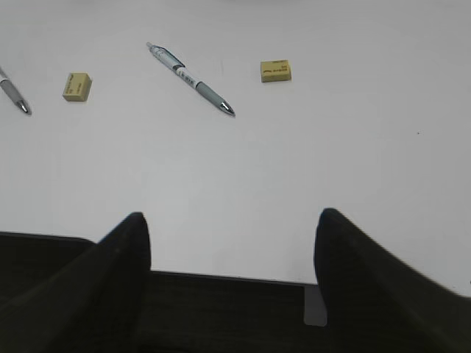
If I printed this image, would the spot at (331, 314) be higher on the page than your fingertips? no
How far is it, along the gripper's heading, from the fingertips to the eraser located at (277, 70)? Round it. 31 cm
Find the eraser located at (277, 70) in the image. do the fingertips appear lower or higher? lower
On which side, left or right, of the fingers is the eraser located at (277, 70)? right
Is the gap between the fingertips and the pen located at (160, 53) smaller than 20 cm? no
